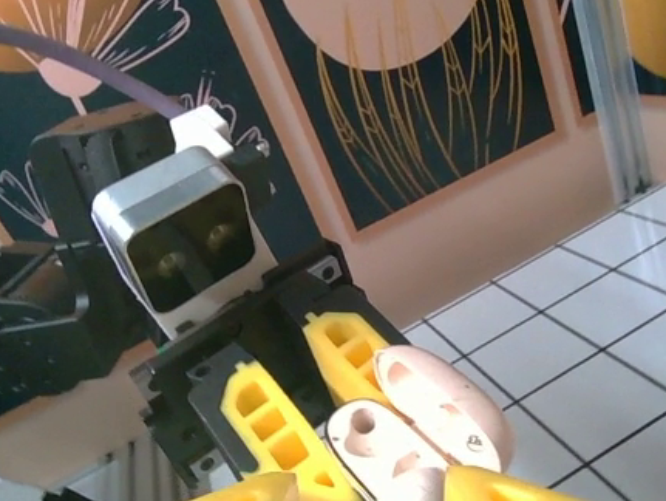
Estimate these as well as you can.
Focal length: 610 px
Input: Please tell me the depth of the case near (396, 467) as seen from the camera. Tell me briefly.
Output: I'd say 16.8cm.
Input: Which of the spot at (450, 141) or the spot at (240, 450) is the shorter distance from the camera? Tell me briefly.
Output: The spot at (240, 450) is closer to the camera.
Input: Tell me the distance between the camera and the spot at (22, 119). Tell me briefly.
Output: Maybe 63.3cm.
